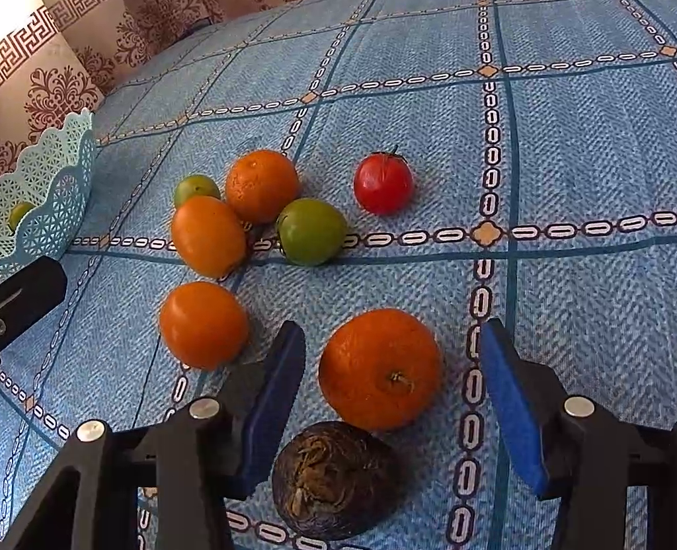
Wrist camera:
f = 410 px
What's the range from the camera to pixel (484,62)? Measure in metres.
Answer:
about 0.227 m
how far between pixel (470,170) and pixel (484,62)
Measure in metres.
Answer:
about 0.103 m
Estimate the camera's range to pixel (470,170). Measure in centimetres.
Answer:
about 18.4 cm
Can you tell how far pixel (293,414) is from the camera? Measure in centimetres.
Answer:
about 15.1 cm
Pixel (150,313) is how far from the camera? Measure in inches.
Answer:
about 8.2 in
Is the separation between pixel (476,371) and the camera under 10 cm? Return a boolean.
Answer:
false
